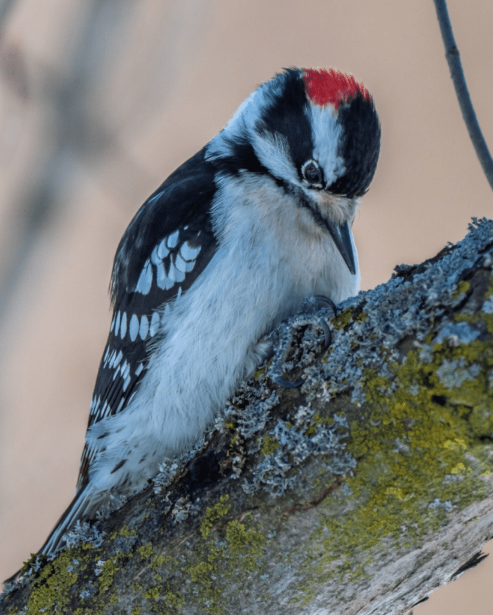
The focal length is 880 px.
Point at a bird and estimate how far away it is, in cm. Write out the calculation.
Position in the image: (224, 274)
Edges: (47, 555), (349, 75)
Size in the image = sqrt((349 - 47)^2 + (555 - 75)^2) = 567 px
Real size ≈ 13.5 cm
Depth = focal length * real size / size in the image = 880 * 13.5 / 567 = 21.0 cm
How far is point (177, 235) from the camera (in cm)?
21.5
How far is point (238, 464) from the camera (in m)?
0.171
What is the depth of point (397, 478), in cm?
15.5
